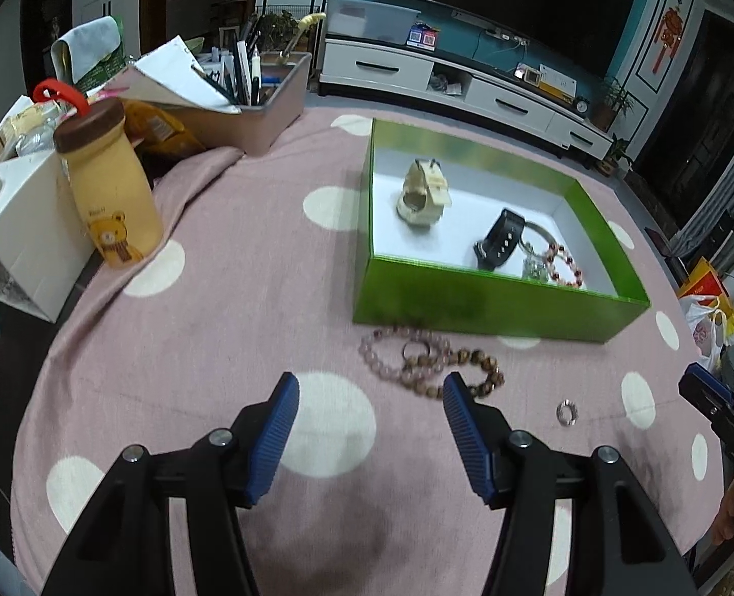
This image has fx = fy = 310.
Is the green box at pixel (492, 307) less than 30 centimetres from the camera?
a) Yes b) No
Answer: a)
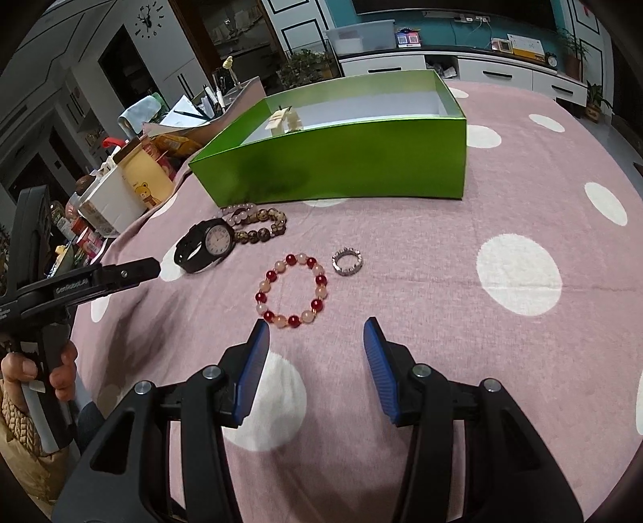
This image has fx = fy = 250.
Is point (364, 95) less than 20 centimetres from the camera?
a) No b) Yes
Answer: a)
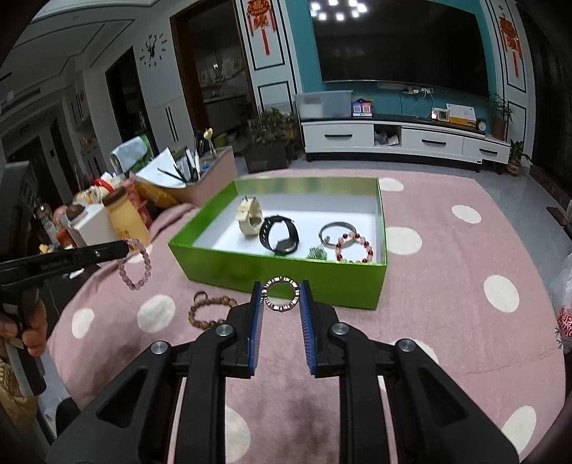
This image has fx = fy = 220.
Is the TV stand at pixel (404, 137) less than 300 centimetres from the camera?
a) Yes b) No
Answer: a)
